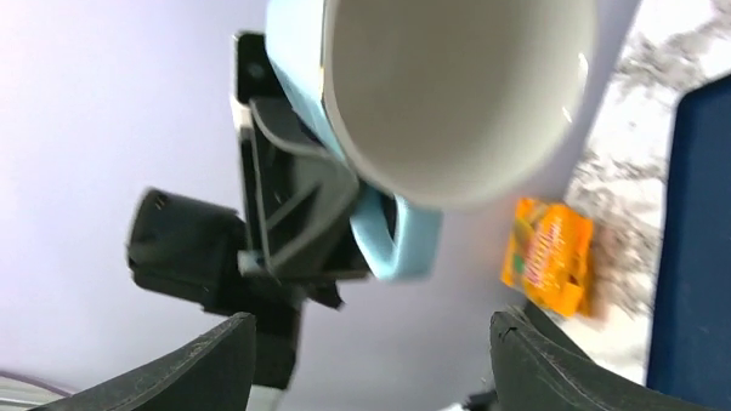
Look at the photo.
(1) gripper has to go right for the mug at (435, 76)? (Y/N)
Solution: Y
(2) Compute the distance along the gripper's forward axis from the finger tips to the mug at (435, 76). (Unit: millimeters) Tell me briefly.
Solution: Around 48 millimetres to go.
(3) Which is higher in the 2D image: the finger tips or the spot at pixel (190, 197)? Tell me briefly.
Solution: In the 2D image, the spot at pixel (190, 197) appears higher than the finger tips.
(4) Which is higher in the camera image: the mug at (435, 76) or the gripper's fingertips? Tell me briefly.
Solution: In the camera image, the mug at (435, 76) appears higher than the gripper's fingertips.
